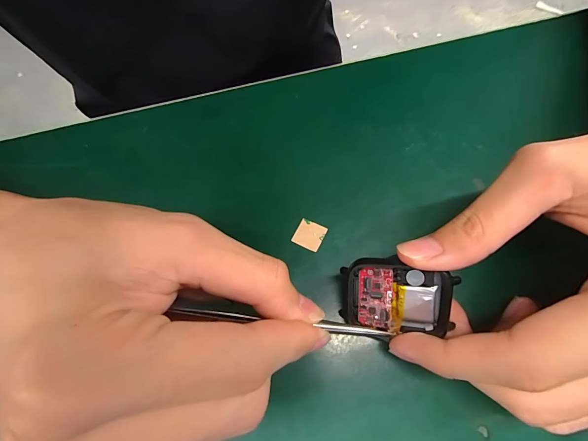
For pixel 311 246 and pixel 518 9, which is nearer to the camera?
pixel 311 246

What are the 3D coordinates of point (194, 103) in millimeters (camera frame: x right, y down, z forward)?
(-67, -78, 201)

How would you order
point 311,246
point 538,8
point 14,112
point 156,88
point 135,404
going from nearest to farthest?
point 135,404
point 311,246
point 156,88
point 14,112
point 538,8

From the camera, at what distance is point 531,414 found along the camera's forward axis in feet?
0.339

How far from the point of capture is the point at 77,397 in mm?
65

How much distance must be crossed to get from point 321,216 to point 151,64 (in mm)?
255

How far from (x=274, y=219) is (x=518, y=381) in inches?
4.89

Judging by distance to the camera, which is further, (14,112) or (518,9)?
(518,9)

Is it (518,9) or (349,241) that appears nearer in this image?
(349,241)

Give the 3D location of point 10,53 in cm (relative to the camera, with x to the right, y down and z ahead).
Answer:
(-109.6, -64.6, 116.0)

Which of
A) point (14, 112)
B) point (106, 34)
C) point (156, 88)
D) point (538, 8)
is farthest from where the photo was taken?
point (538, 8)

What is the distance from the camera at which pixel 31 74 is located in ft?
3.860

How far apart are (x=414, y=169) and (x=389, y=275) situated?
79 millimetres

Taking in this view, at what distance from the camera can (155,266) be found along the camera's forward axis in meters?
0.103

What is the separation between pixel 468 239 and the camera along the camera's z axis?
0.389 ft

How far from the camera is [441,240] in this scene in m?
0.124

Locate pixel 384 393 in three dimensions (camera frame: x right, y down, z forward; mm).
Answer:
(41, 78, 136)

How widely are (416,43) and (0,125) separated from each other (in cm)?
167.1

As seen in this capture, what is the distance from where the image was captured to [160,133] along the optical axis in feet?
0.647

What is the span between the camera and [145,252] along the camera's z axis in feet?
0.339

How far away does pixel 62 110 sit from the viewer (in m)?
1.183

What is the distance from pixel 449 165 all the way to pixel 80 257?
0.186 m

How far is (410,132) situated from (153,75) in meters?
0.263
